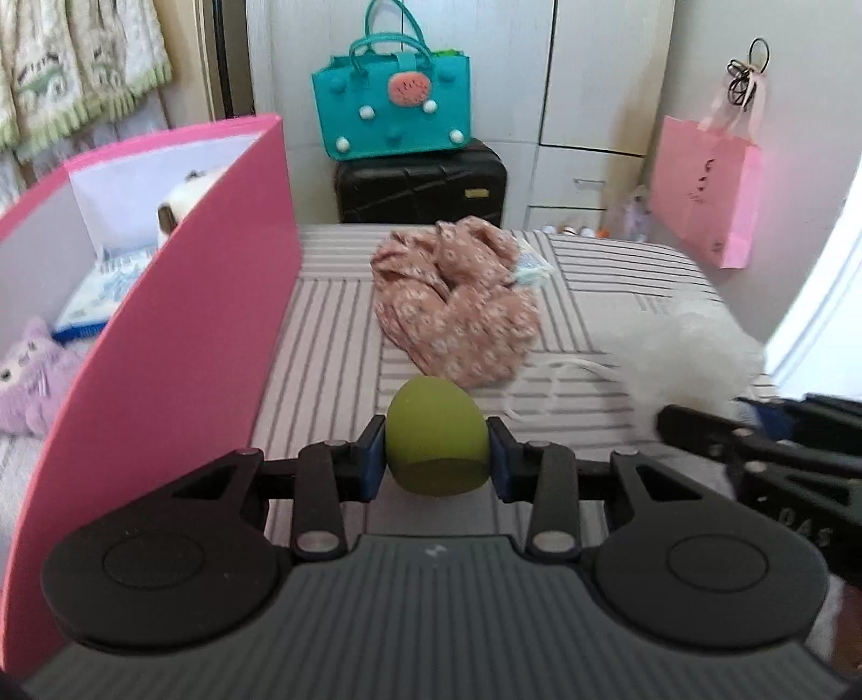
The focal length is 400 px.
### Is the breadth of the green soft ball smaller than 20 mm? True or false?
False

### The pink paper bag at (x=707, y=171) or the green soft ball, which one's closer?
The green soft ball

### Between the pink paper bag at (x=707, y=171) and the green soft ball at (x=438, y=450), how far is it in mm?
857 mm

